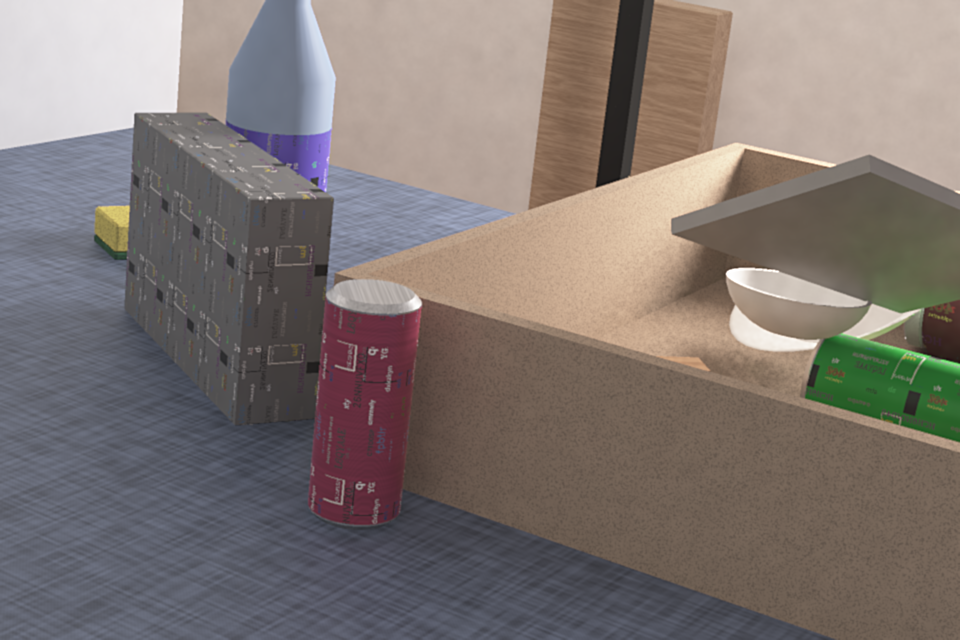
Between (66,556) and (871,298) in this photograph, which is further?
(871,298)

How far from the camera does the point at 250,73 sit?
127.9 centimetres

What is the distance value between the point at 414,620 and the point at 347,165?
11.481 feet

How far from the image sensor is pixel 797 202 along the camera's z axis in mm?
1061

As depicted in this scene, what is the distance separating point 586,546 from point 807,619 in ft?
0.437

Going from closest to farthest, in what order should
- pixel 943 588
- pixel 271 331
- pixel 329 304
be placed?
pixel 943 588 → pixel 329 304 → pixel 271 331

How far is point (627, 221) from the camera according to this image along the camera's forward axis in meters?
1.395

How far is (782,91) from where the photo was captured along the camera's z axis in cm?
422.0

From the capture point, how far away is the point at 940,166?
423.2 centimetres

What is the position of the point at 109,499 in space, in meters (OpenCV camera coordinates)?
(-0.209, 0.101, 1.033)

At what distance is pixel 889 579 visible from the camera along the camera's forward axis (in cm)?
94.2

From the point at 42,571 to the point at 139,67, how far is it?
1052 mm

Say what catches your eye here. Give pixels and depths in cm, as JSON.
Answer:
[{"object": "bowl", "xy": [791, 311], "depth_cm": 120.0}, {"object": "can", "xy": [363, 403], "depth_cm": 100.2}]

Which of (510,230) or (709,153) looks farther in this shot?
(709,153)

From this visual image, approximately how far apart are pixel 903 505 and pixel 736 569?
0.341 feet

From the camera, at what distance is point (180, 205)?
1.229 metres

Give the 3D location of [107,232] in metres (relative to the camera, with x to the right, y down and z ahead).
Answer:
(-0.301, -0.071, 1.478)

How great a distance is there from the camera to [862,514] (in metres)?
0.942
